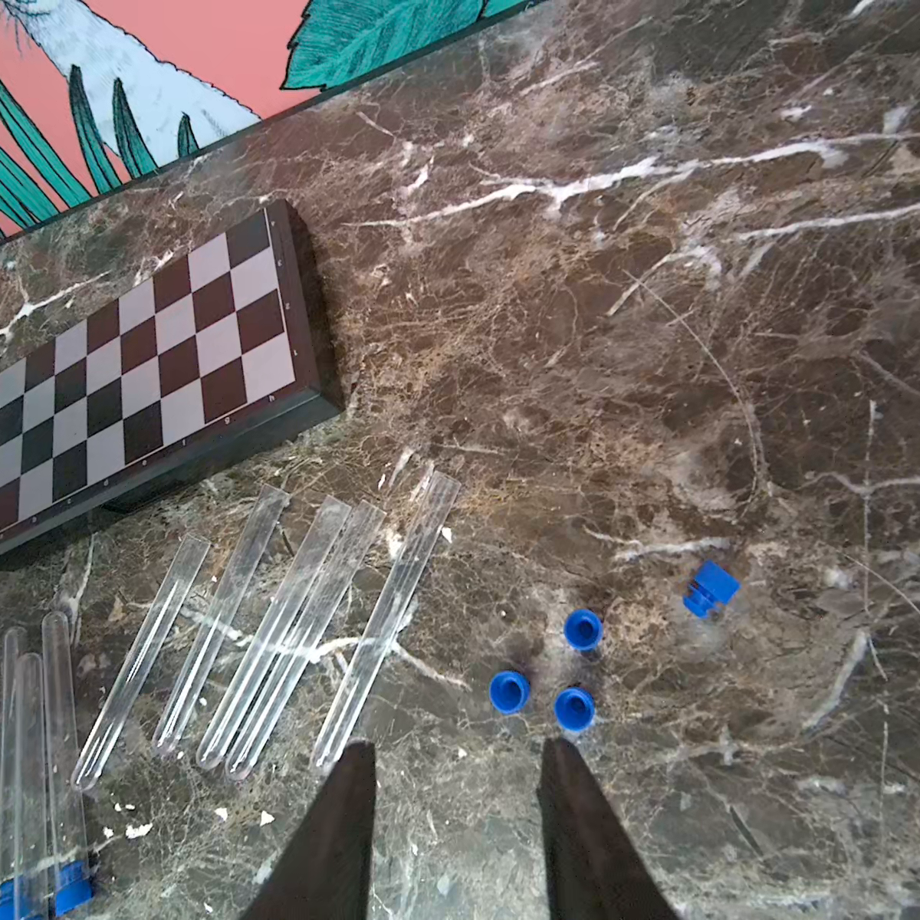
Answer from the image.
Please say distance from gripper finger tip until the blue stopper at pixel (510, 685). Approximately 14.2 cm.
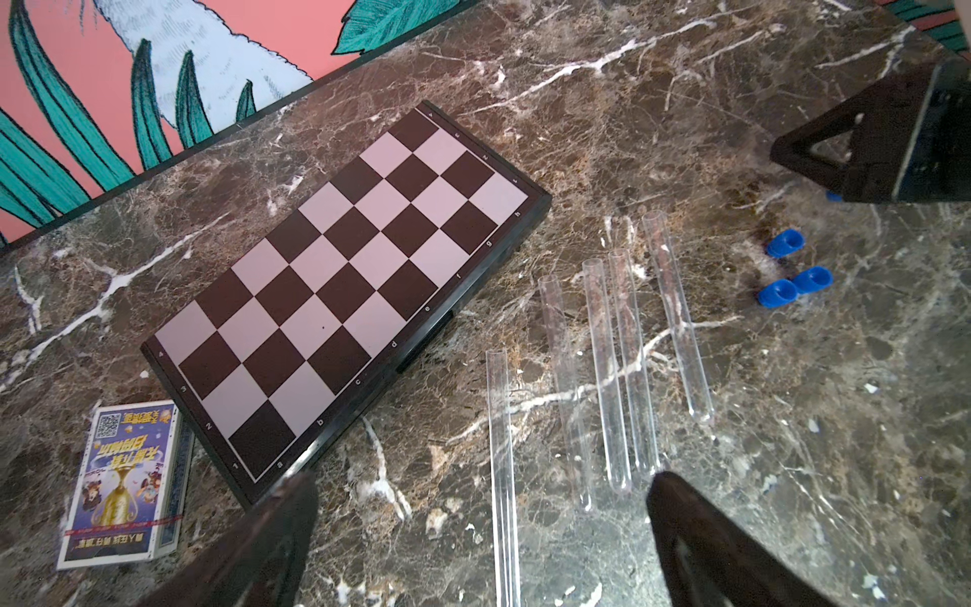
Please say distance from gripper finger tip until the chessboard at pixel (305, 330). Approximately 18.6 cm.
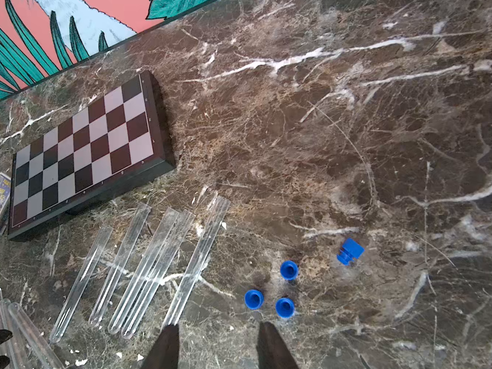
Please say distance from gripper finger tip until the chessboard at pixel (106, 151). Approximately 30.1 cm.
